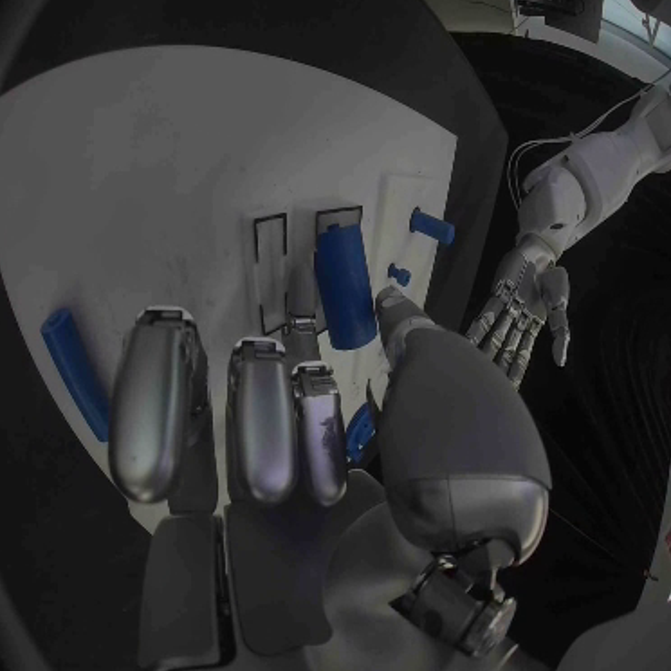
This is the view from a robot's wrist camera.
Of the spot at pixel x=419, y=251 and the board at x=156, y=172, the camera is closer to the board at x=156, y=172.
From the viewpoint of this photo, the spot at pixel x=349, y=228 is 0.13m away.
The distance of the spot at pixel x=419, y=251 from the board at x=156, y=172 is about 0.26m.
